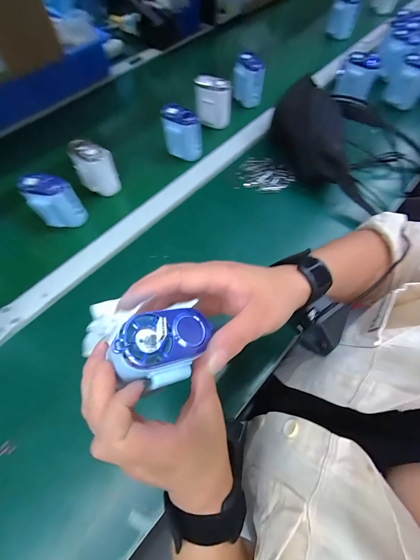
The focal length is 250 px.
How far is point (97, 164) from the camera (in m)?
0.423
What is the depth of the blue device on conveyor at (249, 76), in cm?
56.5
